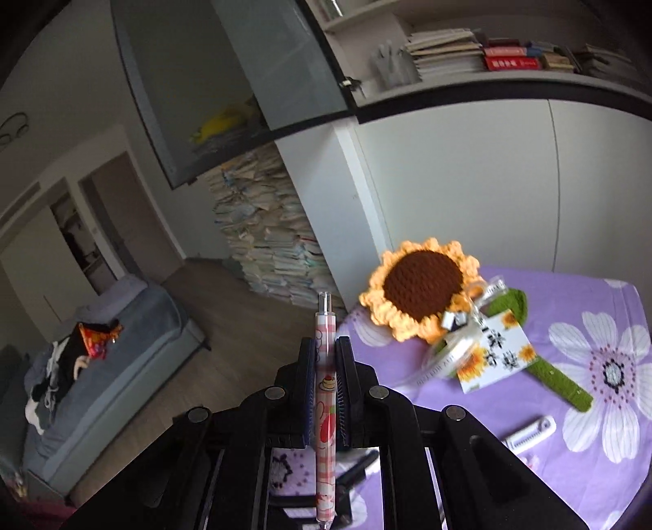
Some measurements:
the surface at x=408, y=339 range from camera (centimeters)	36.8
the surface at x=507, y=152 range from camera (centimeters)	40.4
the surface at x=186, y=318 range from camera (centimeters)	130.1
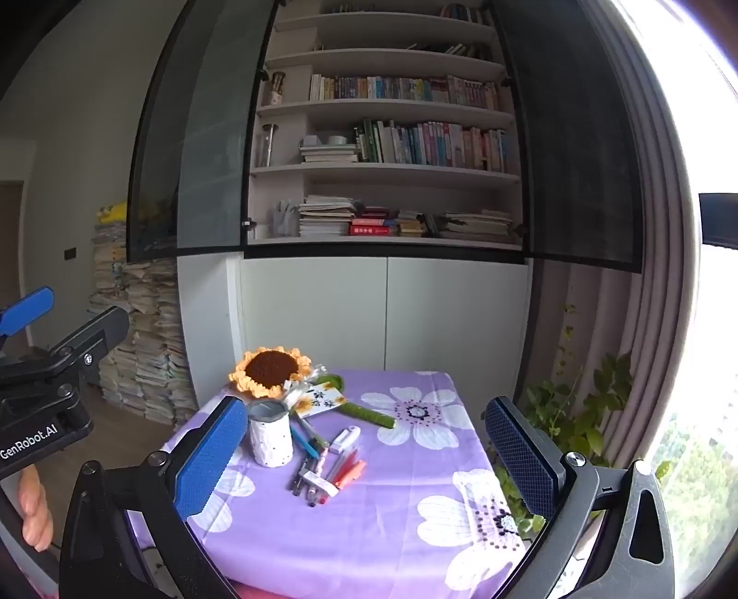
the surface at x=528, y=332 range from camera (centimeters)	96.8
the surface at x=175, y=363 range from camera (centimeters)	108.5
the surface at x=396, y=81 range from camera (centimeters)	90.3
